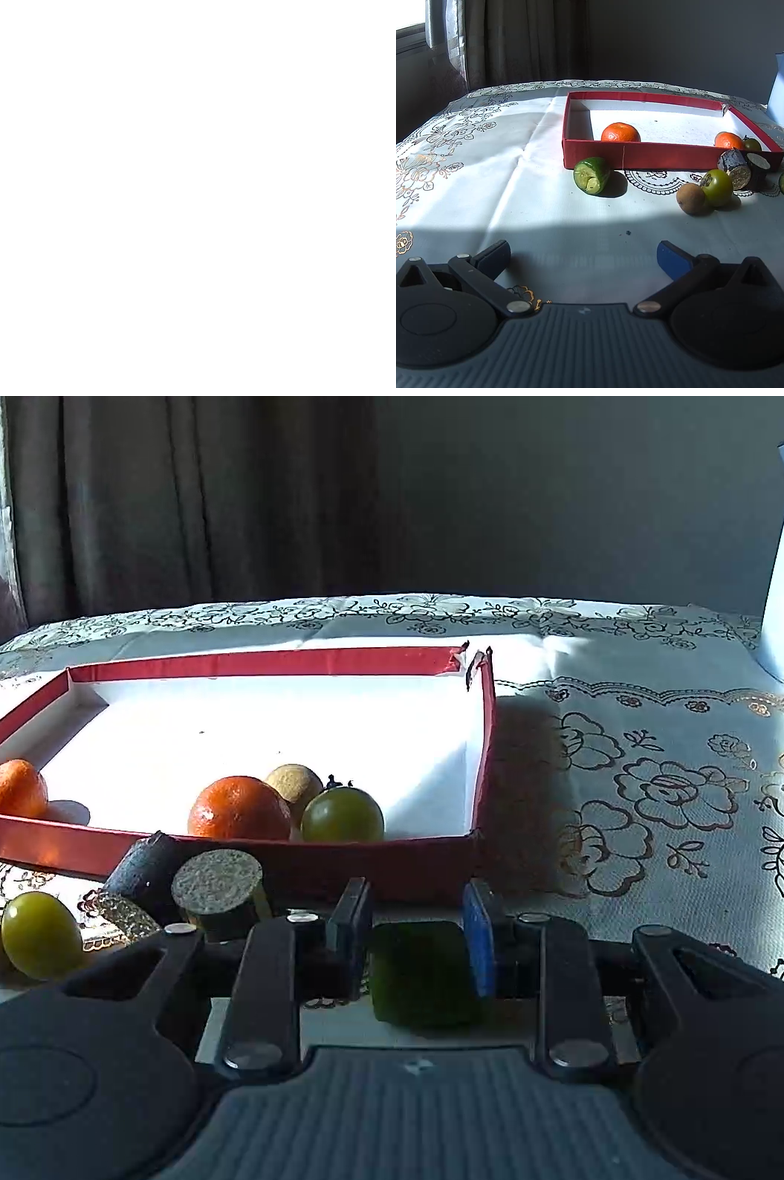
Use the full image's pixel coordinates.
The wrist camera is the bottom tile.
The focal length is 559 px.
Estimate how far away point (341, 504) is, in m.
1.197
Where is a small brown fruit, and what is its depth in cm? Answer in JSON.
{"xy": [294, 782], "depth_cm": 24.5}
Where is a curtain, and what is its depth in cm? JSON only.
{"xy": [184, 435], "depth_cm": 76.1}
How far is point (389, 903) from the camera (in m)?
0.207
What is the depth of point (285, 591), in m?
1.126
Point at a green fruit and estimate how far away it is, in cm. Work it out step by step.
Position in the image: (342, 815)
Endpoints: (304, 811), (381, 811)
Span in pixels = 381 − 304 = 77 px
Actual span ≈ 3.1 cm
Depth = focal length × actual span ÷ span in pixels = 559 × 3.1 ÷ 77 = 22.5 cm
